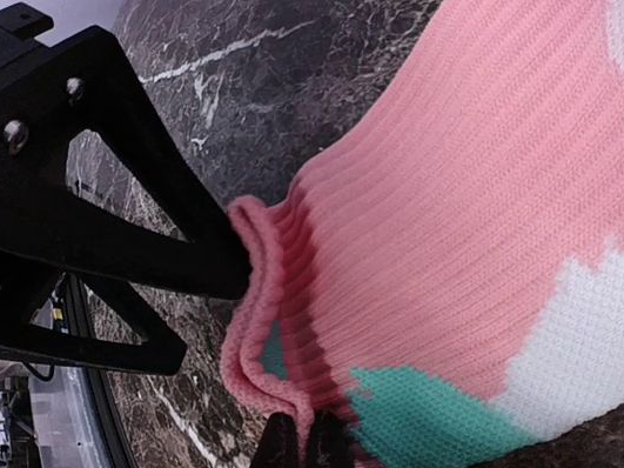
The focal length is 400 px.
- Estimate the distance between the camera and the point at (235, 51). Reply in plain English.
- The depth of the point at (235, 51) is 17.0 centimeters.
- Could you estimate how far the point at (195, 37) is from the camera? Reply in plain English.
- The point at (195, 37) lies at roughly 21.3 centimeters from the camera.
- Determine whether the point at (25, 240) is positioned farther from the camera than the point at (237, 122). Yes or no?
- No
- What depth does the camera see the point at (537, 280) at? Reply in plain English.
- The z-distance from the camera to the point at (537, 280) is 6.1 centimeters.
